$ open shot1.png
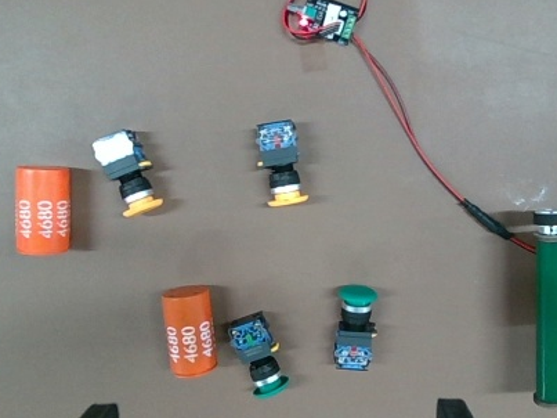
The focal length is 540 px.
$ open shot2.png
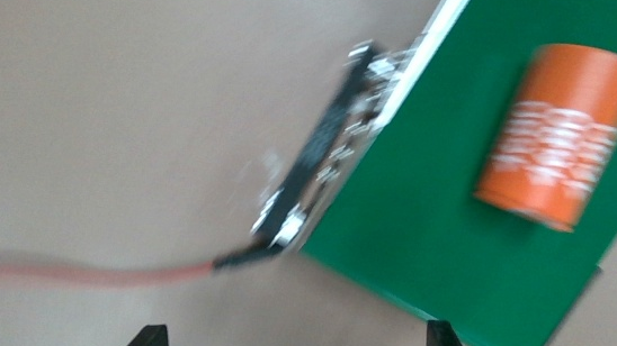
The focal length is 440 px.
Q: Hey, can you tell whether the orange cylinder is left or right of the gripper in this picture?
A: right
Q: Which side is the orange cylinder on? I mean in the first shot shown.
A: left
